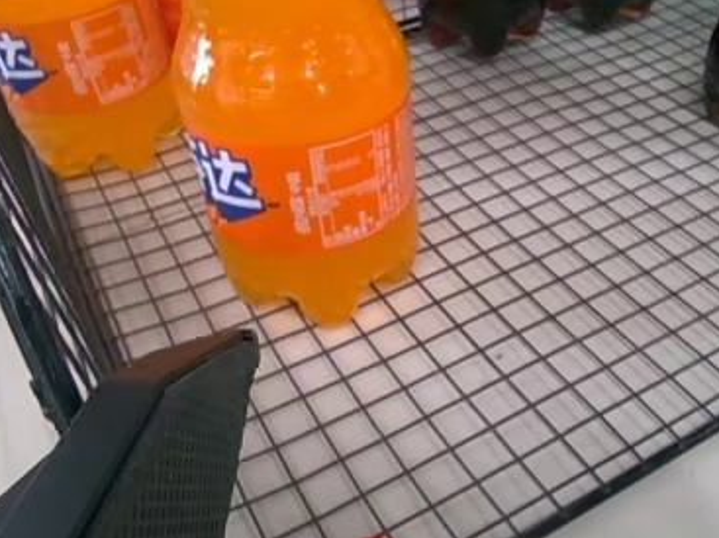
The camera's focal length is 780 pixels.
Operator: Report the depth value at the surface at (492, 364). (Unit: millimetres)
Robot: 224 mm
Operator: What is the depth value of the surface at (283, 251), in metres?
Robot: 0.217 m
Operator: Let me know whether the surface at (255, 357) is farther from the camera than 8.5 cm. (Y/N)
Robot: Y
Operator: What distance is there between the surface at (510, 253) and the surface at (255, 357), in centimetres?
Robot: 16.8 cm
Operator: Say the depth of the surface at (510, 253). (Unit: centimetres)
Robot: 26.0 cm
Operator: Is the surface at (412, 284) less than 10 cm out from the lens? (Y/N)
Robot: N
